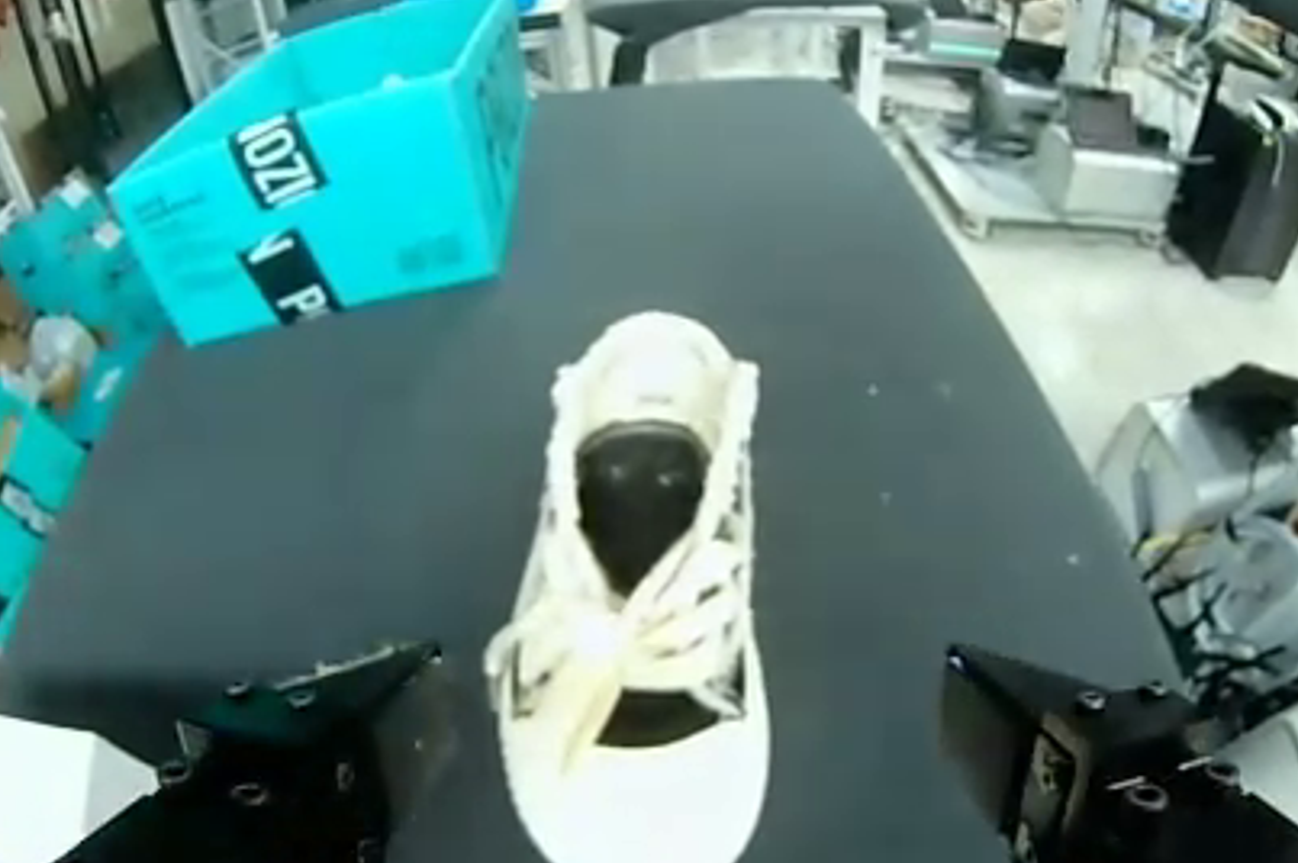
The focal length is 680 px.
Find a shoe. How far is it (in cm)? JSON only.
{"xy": [626, 684], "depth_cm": 17.8}
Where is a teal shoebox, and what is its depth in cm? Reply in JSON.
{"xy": [339, 178], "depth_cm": 38.7}
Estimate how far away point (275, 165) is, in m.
0.367
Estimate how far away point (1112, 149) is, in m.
1.645
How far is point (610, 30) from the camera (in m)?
1.226
